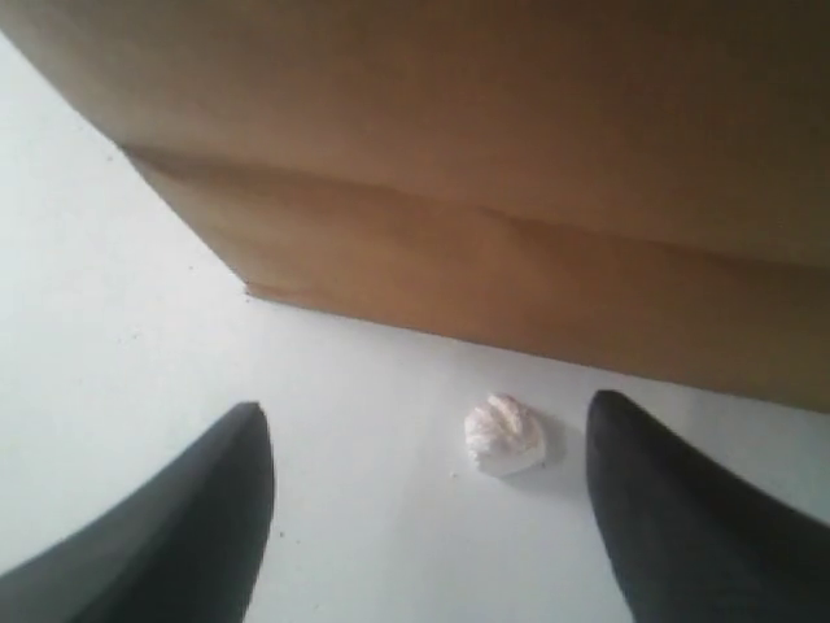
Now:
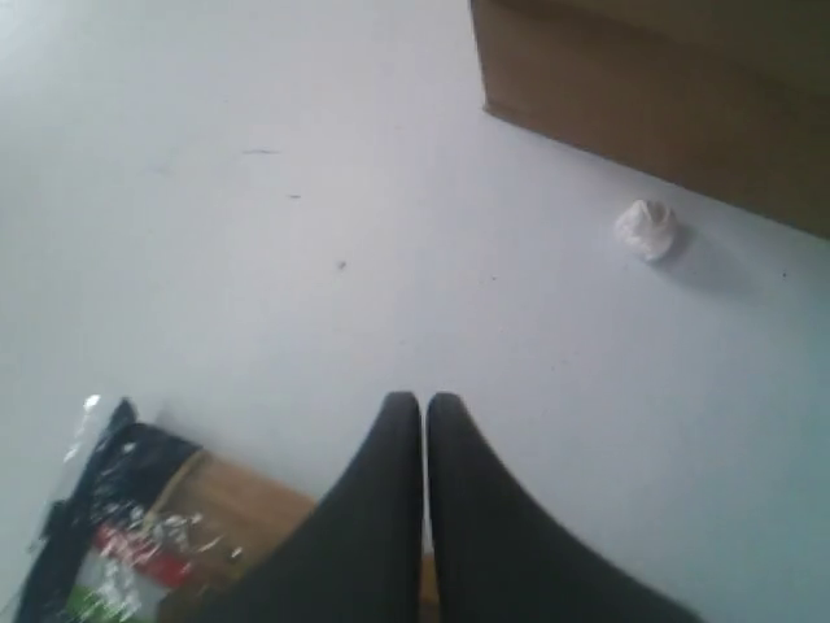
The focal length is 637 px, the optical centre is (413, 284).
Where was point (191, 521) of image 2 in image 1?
out of view
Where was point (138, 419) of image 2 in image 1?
out of view
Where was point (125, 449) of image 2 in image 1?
out of view
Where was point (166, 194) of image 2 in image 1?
out of view
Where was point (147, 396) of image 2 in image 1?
out of view
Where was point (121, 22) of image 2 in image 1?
out of view
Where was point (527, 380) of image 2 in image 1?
out of view
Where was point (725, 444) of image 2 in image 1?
out of view
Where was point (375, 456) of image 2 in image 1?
on the gripper
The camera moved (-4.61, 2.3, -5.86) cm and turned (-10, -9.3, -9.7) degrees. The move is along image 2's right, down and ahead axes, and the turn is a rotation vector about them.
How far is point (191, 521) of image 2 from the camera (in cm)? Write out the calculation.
Match in image 1: out of view, so can't triangulate
Estimated depth: about 19.7 cm
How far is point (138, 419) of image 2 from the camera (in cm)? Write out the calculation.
Match in image 1: out of view, so can't triangulate
Estimated depth: about 23.8 cm
